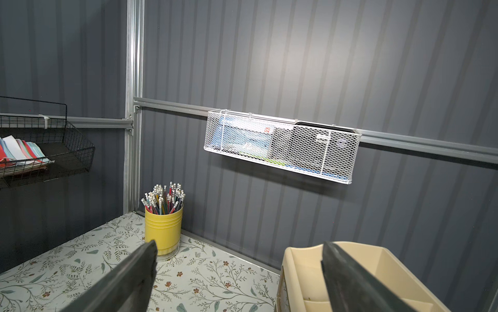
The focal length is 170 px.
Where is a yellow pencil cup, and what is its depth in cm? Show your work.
Pixel: (163, 225)
Opposite edges: (162, 255), (164, 214)
Size in pixels = sqrt((164 - 162)^2 + (255 - 214)^2) = 41 px
Real size ≈ 12.5 cm
Depth = focal length * real size / size in pixels = 170 * 12.5 / 41 = 51.8 cm
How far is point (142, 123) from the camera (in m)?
0.742
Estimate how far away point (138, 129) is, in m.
0.737
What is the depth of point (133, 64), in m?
0.657
